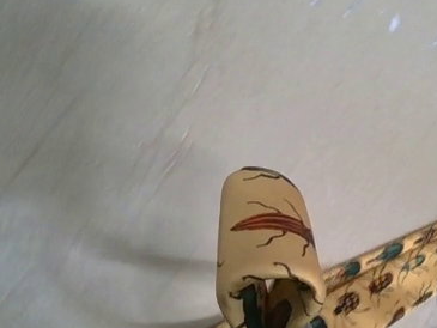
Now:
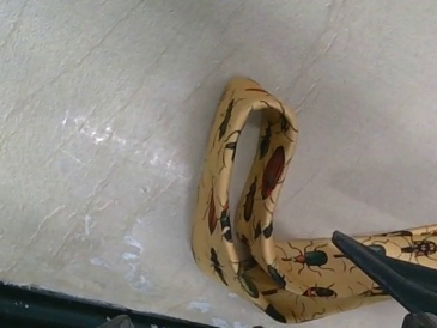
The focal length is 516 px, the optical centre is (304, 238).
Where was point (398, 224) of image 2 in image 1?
hidden
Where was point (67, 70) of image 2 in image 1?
out of view
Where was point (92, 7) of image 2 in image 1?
out of view
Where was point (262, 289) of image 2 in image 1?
moved
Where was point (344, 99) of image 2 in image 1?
[224, 145]
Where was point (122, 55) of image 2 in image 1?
out of view
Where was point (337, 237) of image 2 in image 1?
moved
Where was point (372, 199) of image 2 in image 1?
hidden
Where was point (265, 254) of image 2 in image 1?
moved
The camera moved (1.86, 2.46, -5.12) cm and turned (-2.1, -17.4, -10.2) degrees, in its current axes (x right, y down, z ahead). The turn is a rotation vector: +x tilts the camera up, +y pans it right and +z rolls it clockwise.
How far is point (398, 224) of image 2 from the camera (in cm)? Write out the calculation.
In image 1: hidden, so can't triangulate
Estimated depth ≈ 31.2 cm
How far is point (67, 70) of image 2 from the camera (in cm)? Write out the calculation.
In image 1: out of view, so can't triangulate
Estimated depth ≈ 20.4 cm
